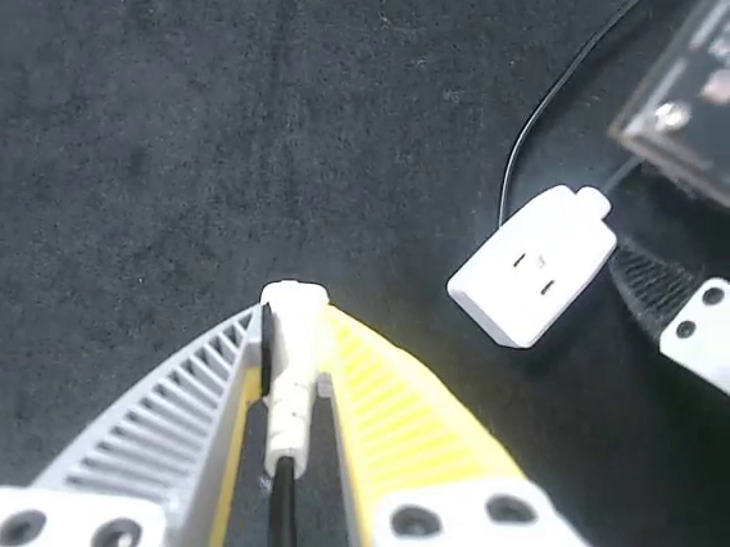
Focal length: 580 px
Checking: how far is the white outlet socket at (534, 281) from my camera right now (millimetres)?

Estimated at 184 millimetres.

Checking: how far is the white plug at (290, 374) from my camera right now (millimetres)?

Estimated at 126 millimetres.

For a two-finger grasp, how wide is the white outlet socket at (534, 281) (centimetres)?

3.1 centimetres, roughly.

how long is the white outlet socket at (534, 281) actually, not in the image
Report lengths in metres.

I make the white outlet socket at (534, 281) about 0.061 metres.

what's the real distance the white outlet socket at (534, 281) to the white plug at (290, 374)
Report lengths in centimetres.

Just about 9.6 centimetres.

